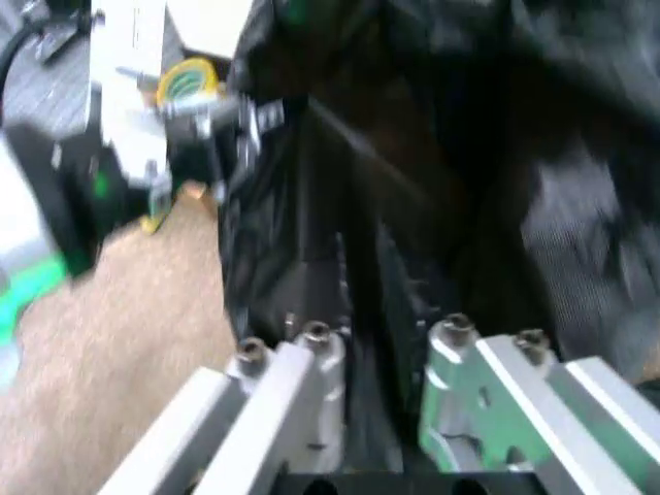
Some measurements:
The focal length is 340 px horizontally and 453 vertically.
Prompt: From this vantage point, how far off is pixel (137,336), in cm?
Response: approximately 55.6 cm

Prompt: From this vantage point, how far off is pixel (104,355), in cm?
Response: approximately 55.2 cm

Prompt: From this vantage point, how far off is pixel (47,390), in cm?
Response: approximately 54.4 cm

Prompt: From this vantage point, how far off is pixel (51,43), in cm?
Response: approximately 93.6 cm

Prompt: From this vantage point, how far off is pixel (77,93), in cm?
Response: approximately 88.7 cm

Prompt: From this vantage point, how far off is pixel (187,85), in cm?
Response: approximately 67.7 cm

